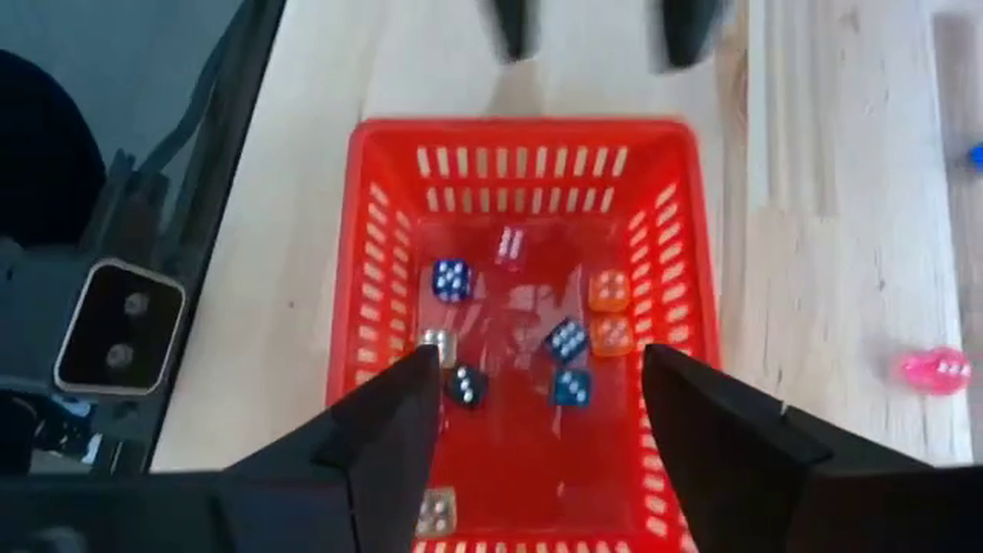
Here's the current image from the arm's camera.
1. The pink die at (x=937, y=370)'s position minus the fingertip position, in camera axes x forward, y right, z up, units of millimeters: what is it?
[79, 155, -18]
